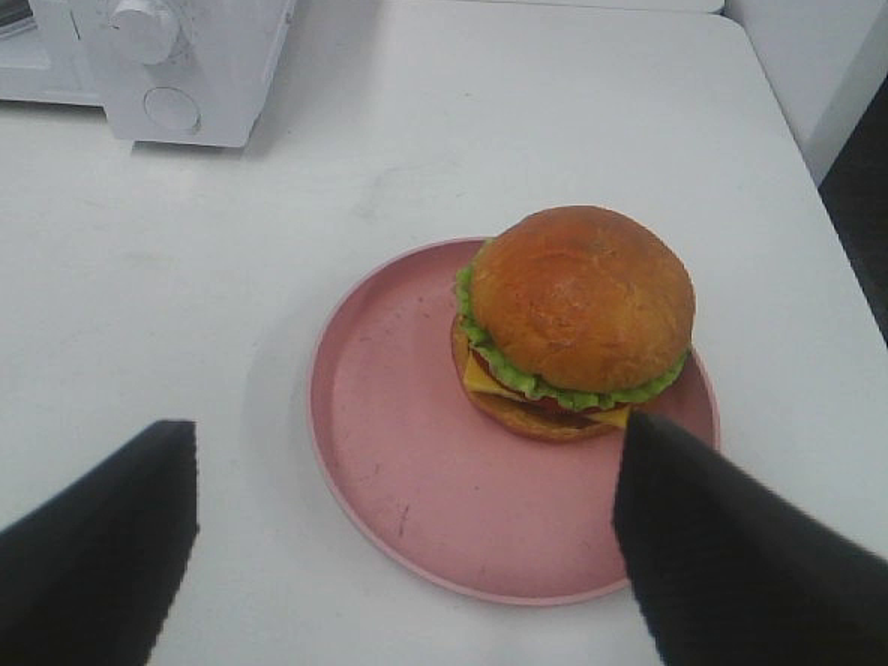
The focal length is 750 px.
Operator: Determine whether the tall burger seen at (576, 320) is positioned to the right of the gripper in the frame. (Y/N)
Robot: Y
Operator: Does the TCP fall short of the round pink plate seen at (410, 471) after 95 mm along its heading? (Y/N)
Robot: Y
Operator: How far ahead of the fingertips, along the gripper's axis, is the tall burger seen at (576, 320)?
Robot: Roughly 198 mm.
